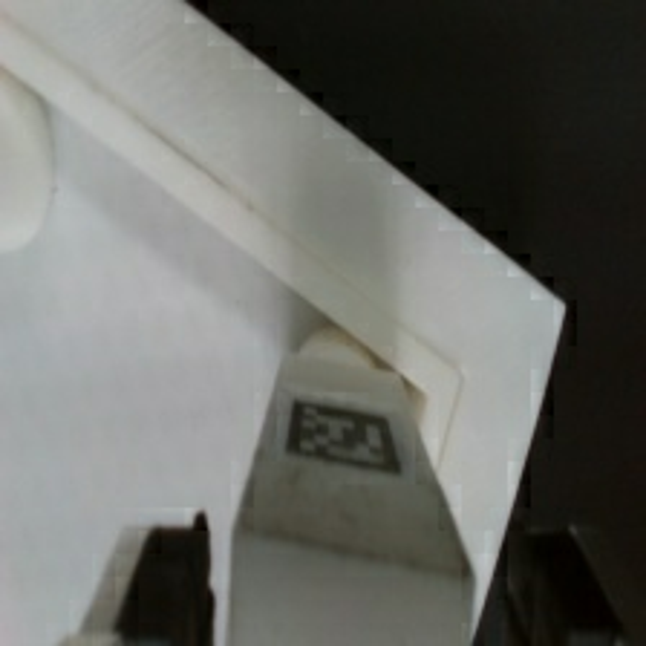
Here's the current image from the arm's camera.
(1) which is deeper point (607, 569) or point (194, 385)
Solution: point (194, 385)
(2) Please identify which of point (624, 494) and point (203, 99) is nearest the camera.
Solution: point (203, 99)
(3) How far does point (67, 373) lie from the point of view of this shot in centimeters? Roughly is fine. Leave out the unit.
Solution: 15
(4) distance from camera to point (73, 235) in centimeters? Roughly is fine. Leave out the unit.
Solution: 15
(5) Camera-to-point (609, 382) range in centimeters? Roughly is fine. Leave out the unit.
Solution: 15
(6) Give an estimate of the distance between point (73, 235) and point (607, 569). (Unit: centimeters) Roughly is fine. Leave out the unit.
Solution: 15
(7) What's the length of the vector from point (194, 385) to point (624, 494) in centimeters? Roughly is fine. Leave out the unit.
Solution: 14
